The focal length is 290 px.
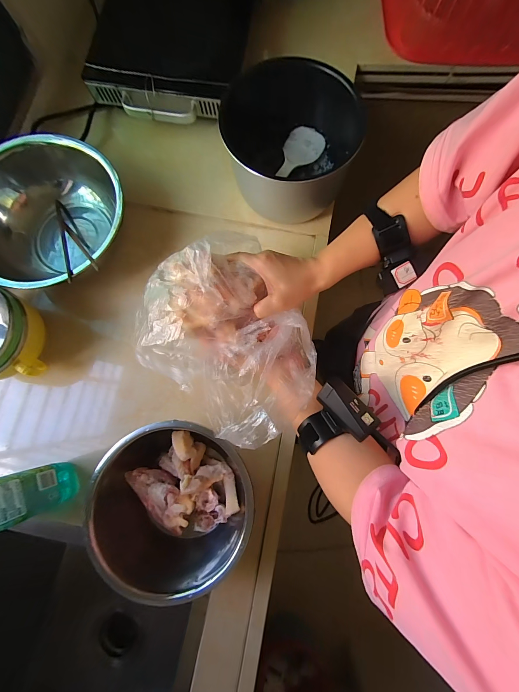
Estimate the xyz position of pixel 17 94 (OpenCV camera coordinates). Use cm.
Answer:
(-43.0, -45.2, 55.6)

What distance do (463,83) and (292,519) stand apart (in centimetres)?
141.3

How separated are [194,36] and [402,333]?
75.0 cm

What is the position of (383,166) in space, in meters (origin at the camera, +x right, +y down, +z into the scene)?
(0.314, -0.443, 0.697)

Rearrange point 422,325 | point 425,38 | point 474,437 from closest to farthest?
point 474,437, point 422,325, point 425,38

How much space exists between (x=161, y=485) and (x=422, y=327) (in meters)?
0.395

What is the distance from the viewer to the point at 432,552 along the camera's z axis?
0.669 feet

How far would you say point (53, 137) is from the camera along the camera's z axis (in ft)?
1.621

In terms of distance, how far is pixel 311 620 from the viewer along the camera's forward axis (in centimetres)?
99.2

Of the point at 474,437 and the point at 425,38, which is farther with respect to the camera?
the point at 425,38

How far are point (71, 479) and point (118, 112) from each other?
2.253 ft

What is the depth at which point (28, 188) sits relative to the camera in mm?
519

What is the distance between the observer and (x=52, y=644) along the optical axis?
1.817ft

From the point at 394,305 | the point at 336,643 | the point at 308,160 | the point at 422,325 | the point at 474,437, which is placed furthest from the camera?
the point at 336,643

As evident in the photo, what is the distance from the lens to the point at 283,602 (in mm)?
994

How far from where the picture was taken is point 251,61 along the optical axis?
64.1 centimetres

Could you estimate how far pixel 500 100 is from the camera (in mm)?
227

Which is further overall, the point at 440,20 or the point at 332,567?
the point at 332,567

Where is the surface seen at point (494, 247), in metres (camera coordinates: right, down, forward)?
(0.181, -0.075, 0.208)

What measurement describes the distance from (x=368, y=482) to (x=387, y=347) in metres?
0.149

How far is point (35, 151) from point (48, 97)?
18.5 centimetres

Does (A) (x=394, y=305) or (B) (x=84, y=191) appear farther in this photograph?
(B) (x=84, y=191)

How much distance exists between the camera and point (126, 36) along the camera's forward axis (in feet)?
1.981
